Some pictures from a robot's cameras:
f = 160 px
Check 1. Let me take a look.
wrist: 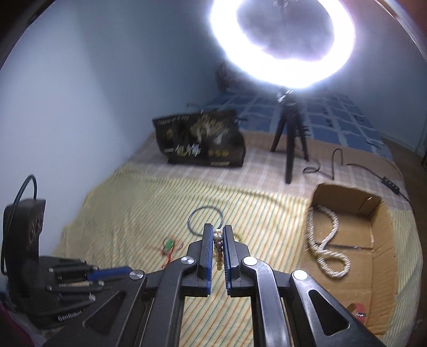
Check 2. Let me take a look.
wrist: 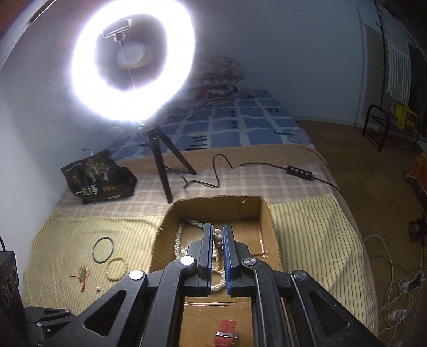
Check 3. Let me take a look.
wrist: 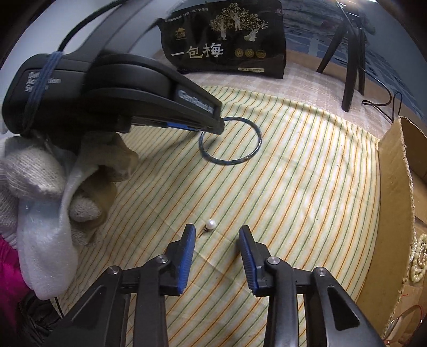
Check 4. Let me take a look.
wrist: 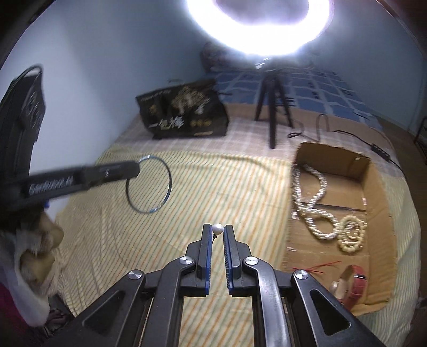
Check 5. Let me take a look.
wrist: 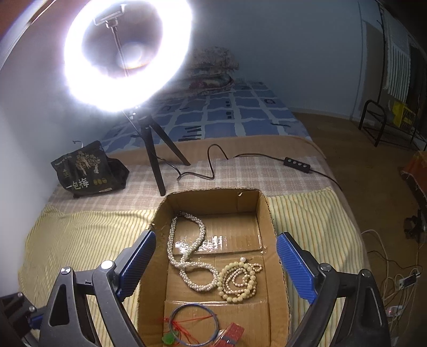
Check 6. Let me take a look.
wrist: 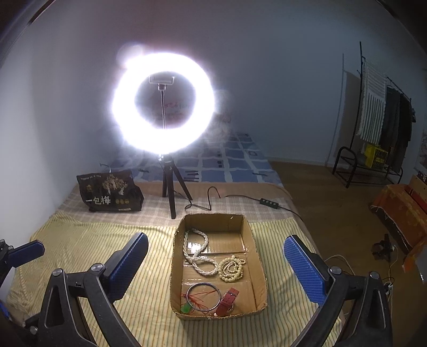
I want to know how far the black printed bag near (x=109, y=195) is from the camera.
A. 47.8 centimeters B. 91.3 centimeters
A
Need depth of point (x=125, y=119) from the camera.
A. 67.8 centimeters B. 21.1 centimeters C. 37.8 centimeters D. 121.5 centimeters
C
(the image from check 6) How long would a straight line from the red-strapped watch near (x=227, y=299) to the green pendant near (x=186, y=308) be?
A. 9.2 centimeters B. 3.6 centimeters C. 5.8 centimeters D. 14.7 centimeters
A
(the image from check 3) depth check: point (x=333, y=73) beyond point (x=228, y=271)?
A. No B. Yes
B
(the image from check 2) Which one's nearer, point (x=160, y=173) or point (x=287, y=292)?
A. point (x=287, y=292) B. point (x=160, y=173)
A
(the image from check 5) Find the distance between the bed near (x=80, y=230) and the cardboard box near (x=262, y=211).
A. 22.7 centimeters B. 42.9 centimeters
B
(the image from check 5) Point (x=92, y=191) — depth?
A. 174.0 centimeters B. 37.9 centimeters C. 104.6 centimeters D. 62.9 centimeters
B
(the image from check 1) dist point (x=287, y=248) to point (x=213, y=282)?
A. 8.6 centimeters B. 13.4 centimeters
B
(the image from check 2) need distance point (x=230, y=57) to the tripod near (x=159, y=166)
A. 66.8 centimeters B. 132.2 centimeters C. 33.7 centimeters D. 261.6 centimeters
B
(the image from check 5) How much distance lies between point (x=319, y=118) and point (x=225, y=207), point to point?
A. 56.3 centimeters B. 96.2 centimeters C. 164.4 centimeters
C
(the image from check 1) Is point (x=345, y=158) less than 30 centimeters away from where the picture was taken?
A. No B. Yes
A
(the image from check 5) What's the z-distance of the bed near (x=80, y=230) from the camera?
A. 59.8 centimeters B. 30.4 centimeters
B
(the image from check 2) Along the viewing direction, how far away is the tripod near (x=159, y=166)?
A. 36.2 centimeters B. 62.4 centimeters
A
